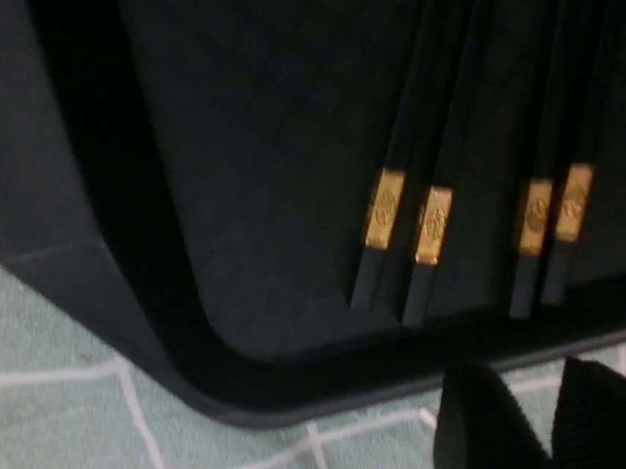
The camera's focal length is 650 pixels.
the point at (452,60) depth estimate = 7 inches.
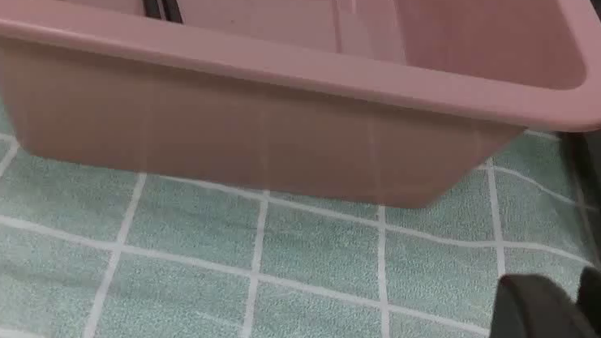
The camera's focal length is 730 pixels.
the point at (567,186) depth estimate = 13 inches.
